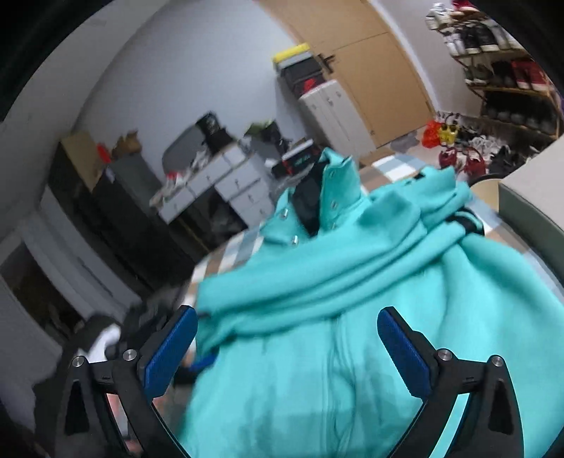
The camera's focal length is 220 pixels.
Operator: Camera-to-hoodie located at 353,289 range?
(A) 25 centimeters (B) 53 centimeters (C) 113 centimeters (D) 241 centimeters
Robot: (A) 25 centimeters
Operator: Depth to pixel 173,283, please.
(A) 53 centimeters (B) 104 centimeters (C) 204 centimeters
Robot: (C) 204 centimeters
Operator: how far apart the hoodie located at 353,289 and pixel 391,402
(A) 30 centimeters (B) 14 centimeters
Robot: (B) 14 centimeters
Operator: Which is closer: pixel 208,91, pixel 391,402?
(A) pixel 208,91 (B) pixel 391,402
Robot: (B) pixel 391,402
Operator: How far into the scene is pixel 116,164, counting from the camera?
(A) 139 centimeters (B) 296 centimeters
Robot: (A) 139 centimeters
